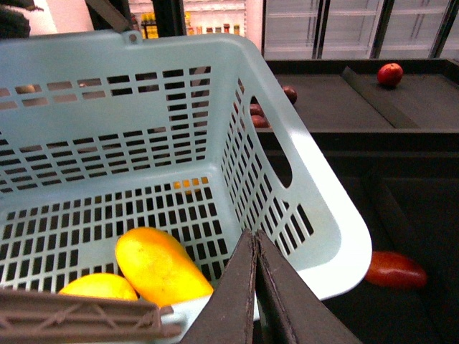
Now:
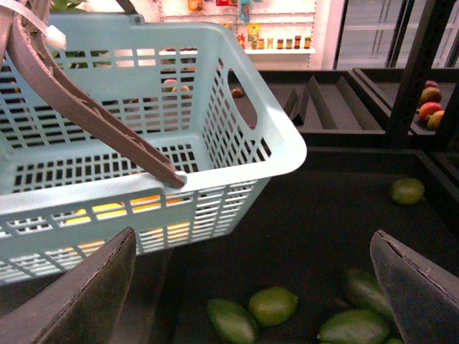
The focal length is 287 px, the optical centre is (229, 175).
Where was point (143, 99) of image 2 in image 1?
[148, 131]
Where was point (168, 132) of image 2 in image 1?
[180, 165]
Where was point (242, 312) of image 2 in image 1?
out of view
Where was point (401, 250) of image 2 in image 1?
on the gripper
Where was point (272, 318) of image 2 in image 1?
out of view
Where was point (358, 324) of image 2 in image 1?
out of view
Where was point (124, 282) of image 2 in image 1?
on the gripper
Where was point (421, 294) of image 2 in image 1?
on the gripper
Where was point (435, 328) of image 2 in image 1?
on the gripper
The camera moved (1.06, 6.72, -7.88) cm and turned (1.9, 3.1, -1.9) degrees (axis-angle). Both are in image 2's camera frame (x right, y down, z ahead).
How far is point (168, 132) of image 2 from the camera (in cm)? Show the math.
In image 1: (180, 165)
Lens distortion: small
Without the rotation = (180, 165) rotated by (-1.9, -3.1, 1.9) degrees = (164, 173)
Parallax in y = 173 - 132 = 41 px
Pixels from centre = 173 - 175 = -2 px
Depth = (focal length · move down - pixels from centre · move ahead) / parallax = (287 · 6.72 - (-2) · (-7.88)) / 41 = (1928.64 - 15.76) / 41 = 1912.88 / 41 = 46.7 cm
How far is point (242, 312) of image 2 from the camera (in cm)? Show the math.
In image 1: out of view, so can't triangulate
Estimated depth ≈ 43.7 cm
